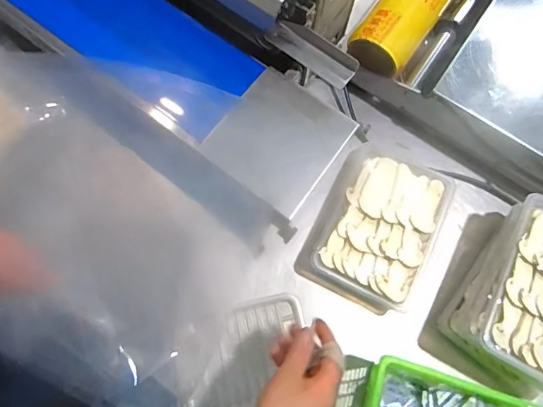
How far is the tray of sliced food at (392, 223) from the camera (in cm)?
61.2
